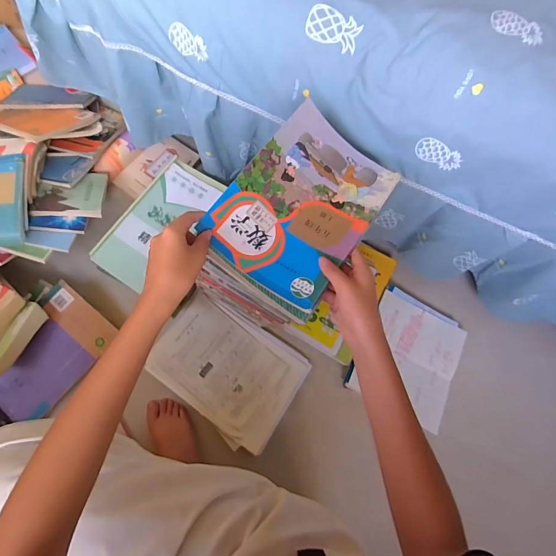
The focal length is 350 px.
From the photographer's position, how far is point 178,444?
2.466 ft

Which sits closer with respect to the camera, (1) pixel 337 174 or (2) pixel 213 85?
(1) pixel 337 174

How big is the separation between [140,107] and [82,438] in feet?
2.217

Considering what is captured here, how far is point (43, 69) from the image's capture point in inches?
30.79

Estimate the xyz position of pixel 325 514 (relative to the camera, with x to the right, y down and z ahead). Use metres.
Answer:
(0.056, 0.296, 0.496)

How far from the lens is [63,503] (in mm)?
284

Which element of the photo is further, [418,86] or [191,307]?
[191,307]

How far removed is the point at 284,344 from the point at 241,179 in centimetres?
47.5

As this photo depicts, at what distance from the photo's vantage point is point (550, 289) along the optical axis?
72.4 centimetres

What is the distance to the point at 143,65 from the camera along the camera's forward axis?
2.027 feet

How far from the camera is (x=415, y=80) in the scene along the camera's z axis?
47.3cm

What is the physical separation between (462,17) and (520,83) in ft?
0.388

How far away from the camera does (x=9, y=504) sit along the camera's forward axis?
0.913ft

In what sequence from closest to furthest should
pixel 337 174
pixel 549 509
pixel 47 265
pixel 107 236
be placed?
1. pixel 337 174
2. pixel 107 236
3. pixel 47 265
4. pixel 549 509

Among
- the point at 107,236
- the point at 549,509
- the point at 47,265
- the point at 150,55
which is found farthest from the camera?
the point at 549,509

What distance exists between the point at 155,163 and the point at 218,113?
0.346 m

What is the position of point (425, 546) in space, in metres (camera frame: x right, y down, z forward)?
(0.136, 0.250, 0.380)

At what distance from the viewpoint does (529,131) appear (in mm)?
461

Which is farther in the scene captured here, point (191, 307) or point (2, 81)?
point (2, 81)

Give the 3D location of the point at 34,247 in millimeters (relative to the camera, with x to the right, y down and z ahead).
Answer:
(-521, -70, 704)

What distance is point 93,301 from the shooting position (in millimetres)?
878

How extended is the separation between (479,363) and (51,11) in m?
1.250

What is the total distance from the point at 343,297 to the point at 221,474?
314 millimetres
